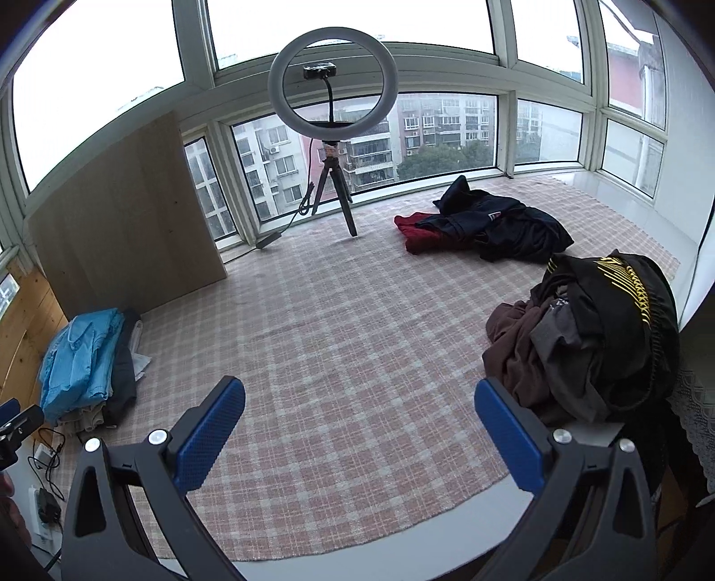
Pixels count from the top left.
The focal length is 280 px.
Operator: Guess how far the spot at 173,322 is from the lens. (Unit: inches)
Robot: approx. 20 in
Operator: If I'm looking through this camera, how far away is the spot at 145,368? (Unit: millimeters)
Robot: approx. 408 mm
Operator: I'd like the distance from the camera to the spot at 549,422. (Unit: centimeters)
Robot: approx. 25 cm
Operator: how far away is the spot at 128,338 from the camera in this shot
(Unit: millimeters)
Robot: approx. 426 mm
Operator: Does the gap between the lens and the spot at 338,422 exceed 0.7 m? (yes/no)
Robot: no
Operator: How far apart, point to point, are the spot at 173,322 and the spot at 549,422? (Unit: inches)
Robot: approx. 27 in
